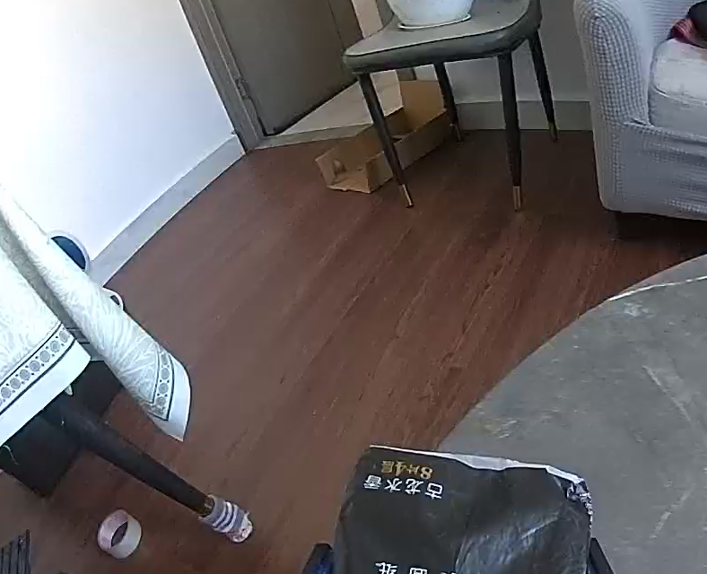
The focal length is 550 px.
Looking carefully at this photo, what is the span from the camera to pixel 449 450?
183 millimetres

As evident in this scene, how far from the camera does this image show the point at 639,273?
955mm

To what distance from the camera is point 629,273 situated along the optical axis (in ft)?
3.165

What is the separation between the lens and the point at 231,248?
159.8 centimetres

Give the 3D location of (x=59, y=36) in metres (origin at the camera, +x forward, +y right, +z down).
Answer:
(1.569, -1.032, -0.909)

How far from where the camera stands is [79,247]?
1.658 metres

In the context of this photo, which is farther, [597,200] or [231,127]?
[231,127]

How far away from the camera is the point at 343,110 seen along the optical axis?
2300 mm

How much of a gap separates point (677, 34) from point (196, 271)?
1.384 metres

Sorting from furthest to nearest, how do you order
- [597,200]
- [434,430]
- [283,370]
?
[597,200]
[283,370]
[434,430]

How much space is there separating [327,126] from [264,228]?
2.446 ft

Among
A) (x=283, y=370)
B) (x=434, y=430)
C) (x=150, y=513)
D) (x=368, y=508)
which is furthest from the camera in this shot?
(x=283, y=370)

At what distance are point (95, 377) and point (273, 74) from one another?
1606 mm

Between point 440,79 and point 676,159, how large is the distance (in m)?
0.868

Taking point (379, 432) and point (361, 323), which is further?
point (361, 323)

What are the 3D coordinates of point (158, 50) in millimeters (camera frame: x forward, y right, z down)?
(1901, -770, -933)

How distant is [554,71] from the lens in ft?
4.635

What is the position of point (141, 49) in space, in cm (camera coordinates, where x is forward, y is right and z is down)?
(184.0, -81.7, -91.9)

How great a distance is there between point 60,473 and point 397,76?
1549 millimetres

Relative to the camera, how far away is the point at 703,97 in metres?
0.721

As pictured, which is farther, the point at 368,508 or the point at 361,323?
the point at 361,323

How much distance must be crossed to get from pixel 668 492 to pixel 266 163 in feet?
6.789

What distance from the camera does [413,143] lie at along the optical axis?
1.576 meters
